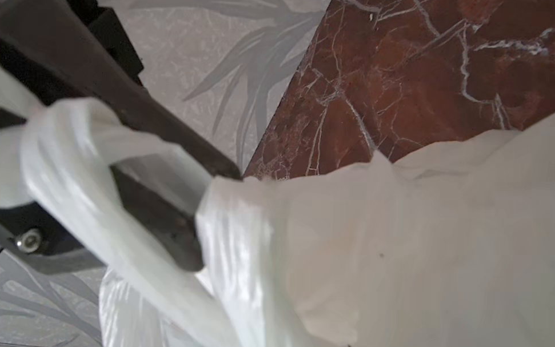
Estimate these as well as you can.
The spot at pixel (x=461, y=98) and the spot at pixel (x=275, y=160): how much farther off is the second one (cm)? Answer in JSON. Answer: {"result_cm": 20.1}
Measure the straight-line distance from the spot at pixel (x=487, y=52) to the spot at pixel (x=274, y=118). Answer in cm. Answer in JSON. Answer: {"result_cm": 29.6}
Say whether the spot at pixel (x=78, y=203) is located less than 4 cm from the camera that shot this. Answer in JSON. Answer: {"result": false}
